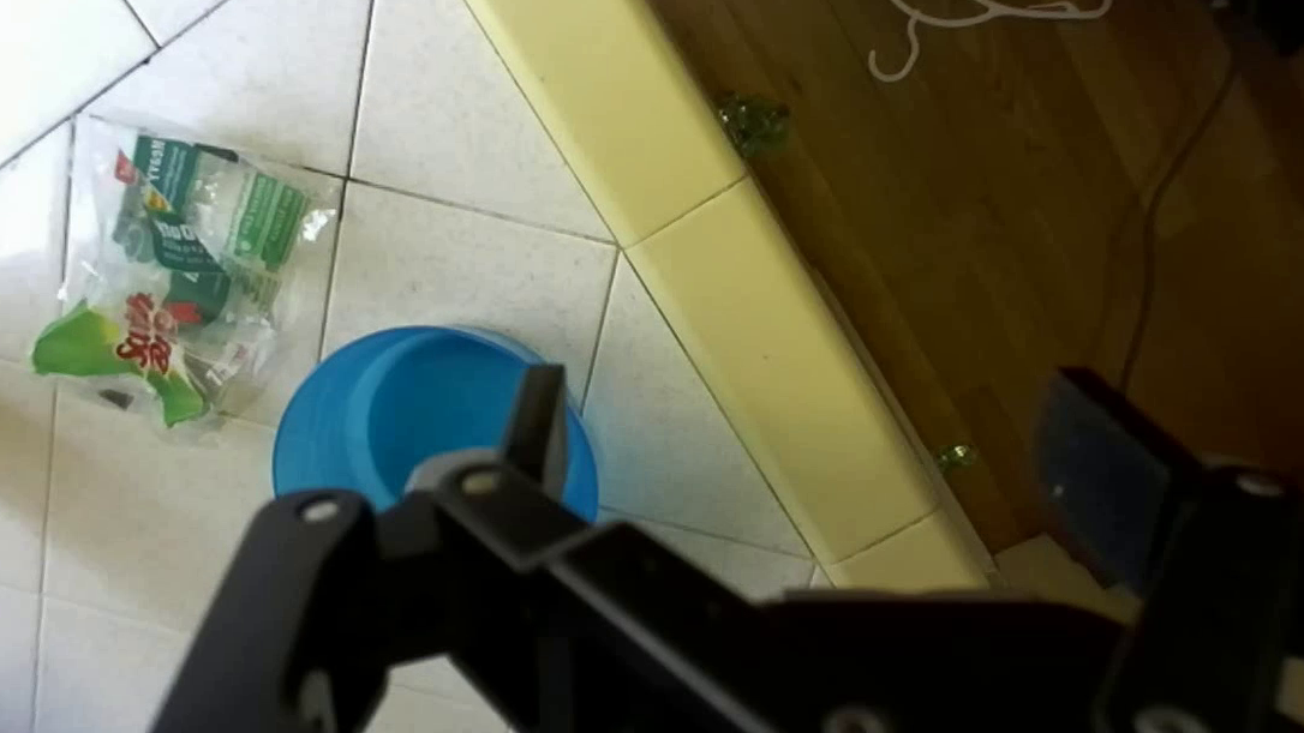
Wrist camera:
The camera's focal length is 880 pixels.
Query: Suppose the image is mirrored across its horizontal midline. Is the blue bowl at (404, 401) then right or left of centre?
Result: left
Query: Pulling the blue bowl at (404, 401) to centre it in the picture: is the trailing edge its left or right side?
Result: left
